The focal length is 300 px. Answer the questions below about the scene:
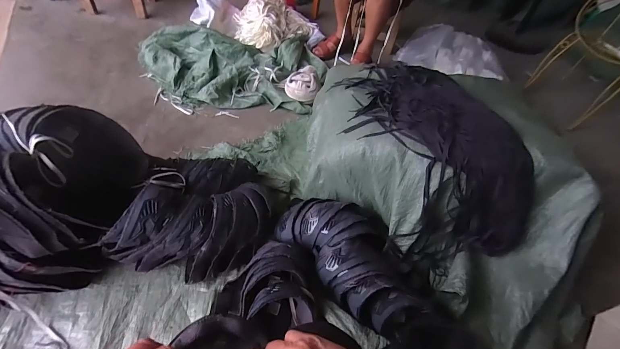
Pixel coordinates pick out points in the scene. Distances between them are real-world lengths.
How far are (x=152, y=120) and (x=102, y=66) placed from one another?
0.495 metres

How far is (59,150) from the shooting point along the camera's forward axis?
680mm

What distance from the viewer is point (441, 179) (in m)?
0.755

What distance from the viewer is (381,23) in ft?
4.756

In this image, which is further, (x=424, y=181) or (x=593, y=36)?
(x=593, y=36)

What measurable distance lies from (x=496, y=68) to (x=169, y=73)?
5.150ft

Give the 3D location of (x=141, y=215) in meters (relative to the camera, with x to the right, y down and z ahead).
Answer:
(-0.370, 0.089, 0.665)

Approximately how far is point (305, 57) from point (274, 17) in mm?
258

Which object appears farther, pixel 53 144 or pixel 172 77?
pixel 172 77

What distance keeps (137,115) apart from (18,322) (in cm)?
78.2

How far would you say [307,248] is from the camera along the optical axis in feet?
2.625

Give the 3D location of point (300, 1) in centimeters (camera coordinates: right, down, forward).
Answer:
(-7.5, -131.5, 231.5)

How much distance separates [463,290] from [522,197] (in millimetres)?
281

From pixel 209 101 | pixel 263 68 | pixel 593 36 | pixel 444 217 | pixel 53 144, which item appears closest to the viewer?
pixel 53 144

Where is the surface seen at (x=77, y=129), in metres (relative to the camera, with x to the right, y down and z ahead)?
(-0.546, -0.104, 0.711)

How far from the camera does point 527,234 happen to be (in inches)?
33.64

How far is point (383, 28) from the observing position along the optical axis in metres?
1.470

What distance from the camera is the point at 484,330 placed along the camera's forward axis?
790 mm

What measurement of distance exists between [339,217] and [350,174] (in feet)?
0.485

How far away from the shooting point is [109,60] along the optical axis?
4.814ft

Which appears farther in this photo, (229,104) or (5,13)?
(5,13)

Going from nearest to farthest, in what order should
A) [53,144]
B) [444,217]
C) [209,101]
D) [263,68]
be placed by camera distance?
1. [53,144]
2. [444,217]
3. [209,101]
4. [263,68]

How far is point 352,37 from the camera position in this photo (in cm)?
162.3
